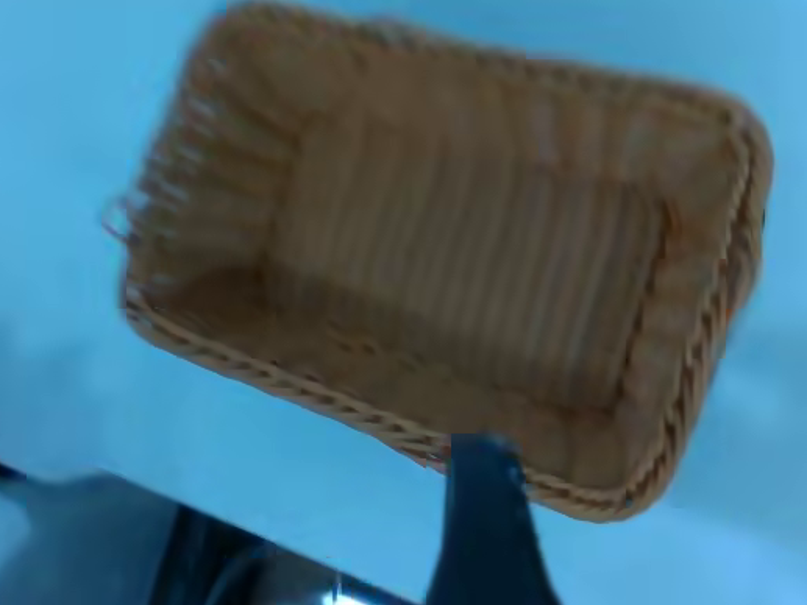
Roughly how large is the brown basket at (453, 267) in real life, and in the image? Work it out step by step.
True span: about 30.5 cm
Edge pixels: (157, 132), (727, 333)
Apparent span = sqrt((727 - 157)^2 + (333 - 132)^2) = 604 px
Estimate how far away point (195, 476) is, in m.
0.654
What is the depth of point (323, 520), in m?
0.616
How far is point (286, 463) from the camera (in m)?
0.630
